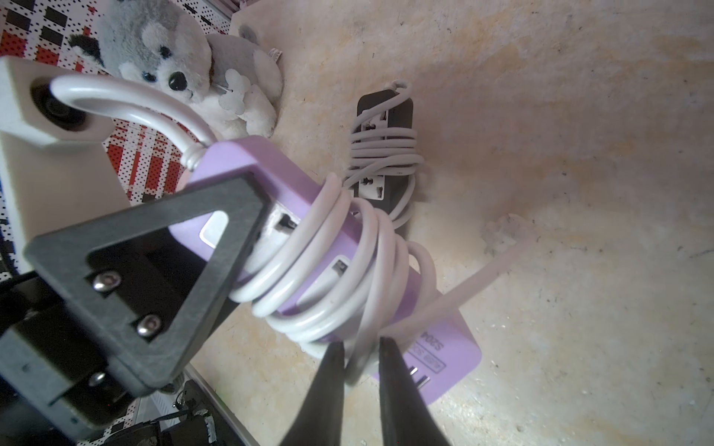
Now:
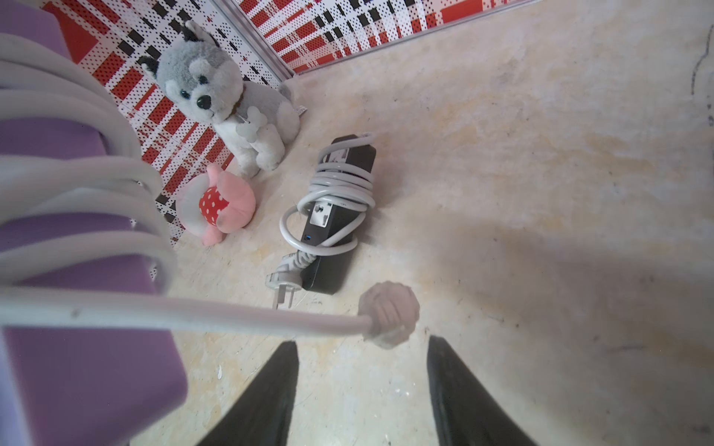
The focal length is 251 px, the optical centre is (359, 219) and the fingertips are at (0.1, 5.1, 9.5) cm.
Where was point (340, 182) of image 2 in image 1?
[388, 150]
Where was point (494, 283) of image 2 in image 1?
[571, 217]
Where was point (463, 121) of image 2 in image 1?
[499, 41]
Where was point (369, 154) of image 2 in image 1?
[407, 108]
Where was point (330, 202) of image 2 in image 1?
[383, 173]
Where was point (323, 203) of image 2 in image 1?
[372, 175]
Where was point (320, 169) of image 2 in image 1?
[356, 139]
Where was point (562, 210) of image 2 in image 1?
[634, 132]
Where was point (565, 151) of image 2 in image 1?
[631, 62]
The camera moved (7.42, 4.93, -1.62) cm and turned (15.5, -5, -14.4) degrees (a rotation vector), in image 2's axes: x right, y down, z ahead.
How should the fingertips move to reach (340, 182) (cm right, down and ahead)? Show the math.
In image 1: (388, 150)
Lens distortion: small
With the camera's turn undone = (388, 150) rotated by (-15.5, 5, 14.4) degrees = (417, 230)
Disparity in x = 417 - 340 = 77 px
Pixels from centre = 417 - 359 = 58 px
Depth = (focal length * move right - pixels from centre * move ahead) / disparity = (251 * 7.42 - 58 * (-1.62)) / 77 = (1862.42 - (-93.96)) / 77 = 1956.38 / 77 = 25.4 cm
Right of the camera ≈ -1.9 cm
Down from the camera ≈ -3.5 cm
From the fingertips = (right, down, depth) - fingertips = (-1.9, -3.5, 25.4) - (0.1, 5.1, 9.5) = (-2.0, -8.6, 15.9) cm
Is that point where the fingertips would close? no
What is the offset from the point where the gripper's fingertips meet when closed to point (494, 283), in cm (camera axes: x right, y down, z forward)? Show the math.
In image 1: (571, 217)
Lens distortion: small
With the camera's turn undone = (571, 217) rotated by (-15.5, 5, 14.4) degrees = (612, 354)
Disparity in x = 612 - 494 = 118 px
Pixels from centre = 612 - 359 = 253 px
Depth = (focal length * move right - pixels from centre * move ahead) / disparity = (251 * 7.42 - 253 * (-1.62)) / 118 = (1862.42 - (-409.86)) / 118 = 2272.28 / 118 = 19.3 cm
Right of the camera ≈ 10.4 cm
Down from the camera ≈ 4.6 cm
From the fingertips = (right, down, depth) - fingertips = (10.4, 4.6, 19.3) - (0.1, 5.1, 9.5) = (10.3, -0.5, 9.8) cm
Is that point where the fingertips would close? no
